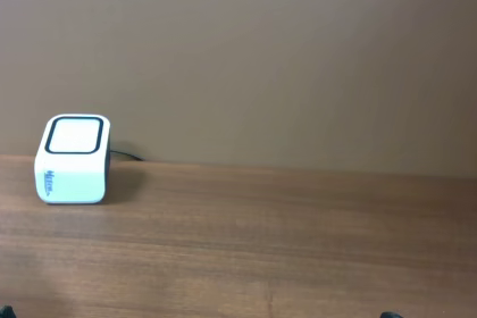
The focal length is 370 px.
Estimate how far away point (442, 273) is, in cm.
40.0
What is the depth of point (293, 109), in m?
0.587
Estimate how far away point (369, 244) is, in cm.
44.2
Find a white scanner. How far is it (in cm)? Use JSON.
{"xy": [72, 157], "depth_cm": 47.8}
